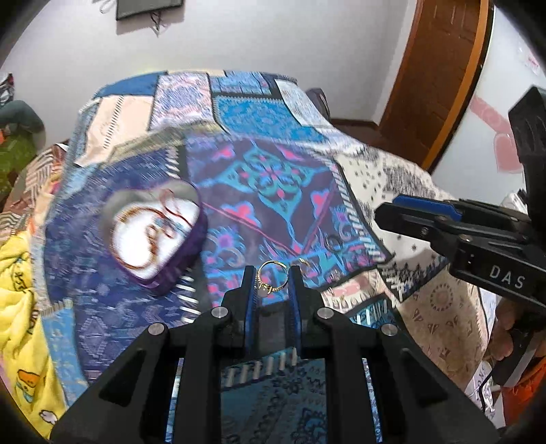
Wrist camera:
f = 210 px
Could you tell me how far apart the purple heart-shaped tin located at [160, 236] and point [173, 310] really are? About 0.060 m
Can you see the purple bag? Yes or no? No
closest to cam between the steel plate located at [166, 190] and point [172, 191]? I can't see the steel plate here.
